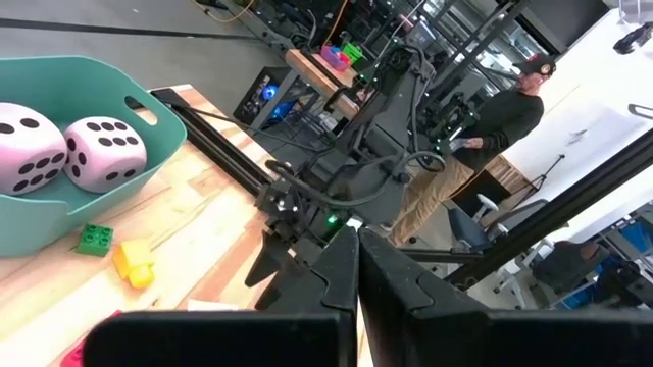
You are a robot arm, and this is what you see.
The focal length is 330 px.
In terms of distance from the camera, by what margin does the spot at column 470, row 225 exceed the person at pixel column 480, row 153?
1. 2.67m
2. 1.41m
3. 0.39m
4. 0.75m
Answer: 4.
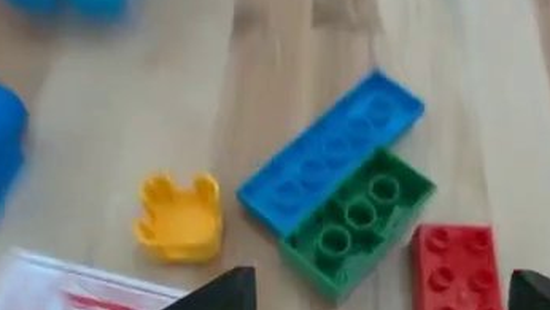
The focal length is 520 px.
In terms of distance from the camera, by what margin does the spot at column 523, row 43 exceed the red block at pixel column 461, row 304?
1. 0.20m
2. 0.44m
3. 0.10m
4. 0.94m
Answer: 3.
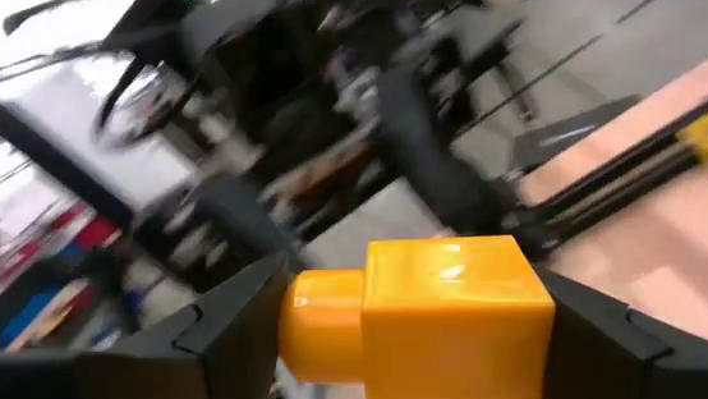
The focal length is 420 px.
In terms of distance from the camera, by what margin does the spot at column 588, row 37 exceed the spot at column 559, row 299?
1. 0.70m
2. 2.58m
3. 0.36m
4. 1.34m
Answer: 2.
